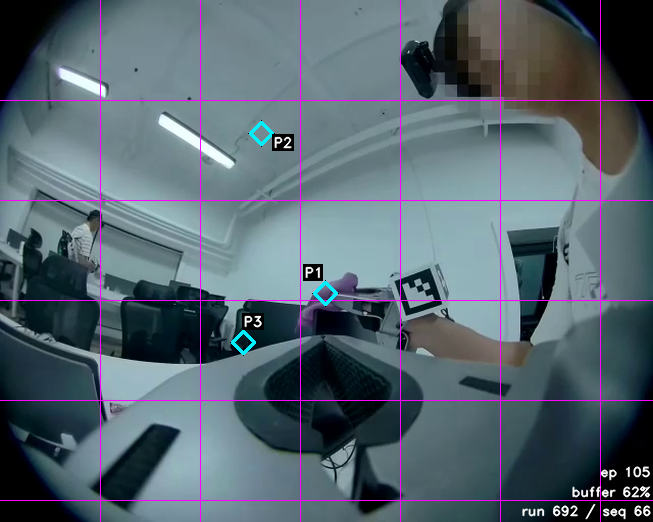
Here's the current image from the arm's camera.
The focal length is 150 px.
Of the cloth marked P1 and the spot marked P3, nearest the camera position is the cloth marked P1.
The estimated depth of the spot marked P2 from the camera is 1.84m.
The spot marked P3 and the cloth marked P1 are 2.05m apart.
